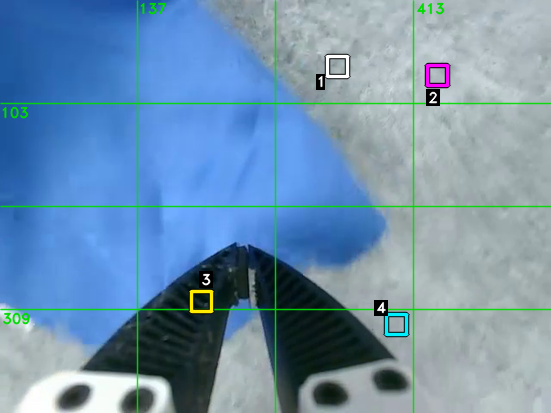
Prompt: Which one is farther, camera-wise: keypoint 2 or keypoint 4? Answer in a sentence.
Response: Of keypoint 2 and keypoint 4, the more distant from the viewpoint is keypoint 4.

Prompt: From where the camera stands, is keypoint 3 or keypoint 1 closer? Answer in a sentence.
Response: Between keypoint 3 and keypoint 1, the lens is nearest to keypoint 3.

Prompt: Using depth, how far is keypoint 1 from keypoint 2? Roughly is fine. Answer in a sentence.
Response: The Euclidean distance from keypoint 1 to keypoint 2 measures 4 cm.

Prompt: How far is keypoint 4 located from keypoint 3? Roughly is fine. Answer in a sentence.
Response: The estimated distance from keypoint 3 to keypoint 4 is 12 cm.

